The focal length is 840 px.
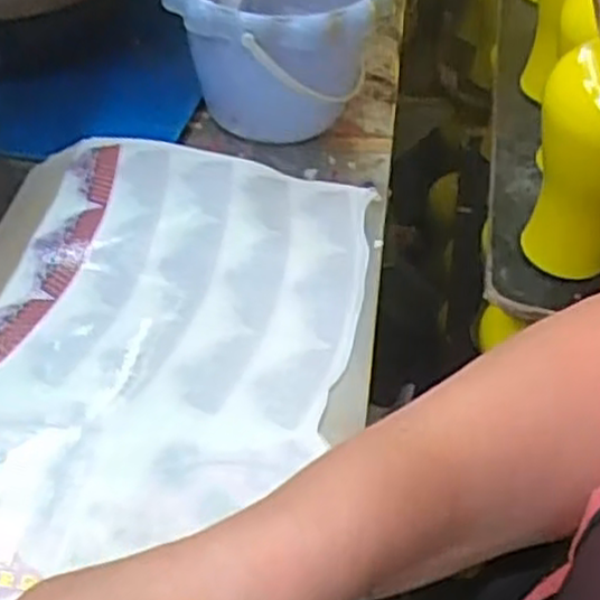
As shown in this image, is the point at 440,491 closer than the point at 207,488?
Yes

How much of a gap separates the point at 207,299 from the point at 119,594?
0.29 m

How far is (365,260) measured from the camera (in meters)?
0.55

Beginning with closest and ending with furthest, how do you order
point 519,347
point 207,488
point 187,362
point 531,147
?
point 519,347
point 207,488
point 187,362
point 531,147

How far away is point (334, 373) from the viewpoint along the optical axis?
0.48 metres

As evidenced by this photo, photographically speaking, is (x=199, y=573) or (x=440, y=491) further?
(x=440, y=491)

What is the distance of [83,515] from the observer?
40.7cm

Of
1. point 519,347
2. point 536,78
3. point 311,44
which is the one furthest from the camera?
point 536,78

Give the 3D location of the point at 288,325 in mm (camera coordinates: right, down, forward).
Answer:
(-7, 15, 509)

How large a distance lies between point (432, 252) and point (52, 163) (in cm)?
72.2

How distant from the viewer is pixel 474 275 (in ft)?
4.05

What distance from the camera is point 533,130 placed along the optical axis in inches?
32.47

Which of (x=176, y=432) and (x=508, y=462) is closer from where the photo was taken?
(x=508, y=462)

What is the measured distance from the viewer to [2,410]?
1.470 ft

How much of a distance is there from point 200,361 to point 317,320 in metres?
0.08

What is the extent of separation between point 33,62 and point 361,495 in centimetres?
57.0

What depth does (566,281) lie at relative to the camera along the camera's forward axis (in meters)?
0.66

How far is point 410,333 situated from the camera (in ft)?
4.11

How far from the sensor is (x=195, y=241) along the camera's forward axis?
21.59 inches

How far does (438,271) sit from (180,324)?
784 mm

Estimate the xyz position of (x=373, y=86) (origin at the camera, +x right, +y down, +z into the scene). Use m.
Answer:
(0.062, -0.181, 0.716)

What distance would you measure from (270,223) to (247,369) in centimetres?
12.7

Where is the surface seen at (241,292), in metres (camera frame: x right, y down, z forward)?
(-0.037, -0.005, 0.528)
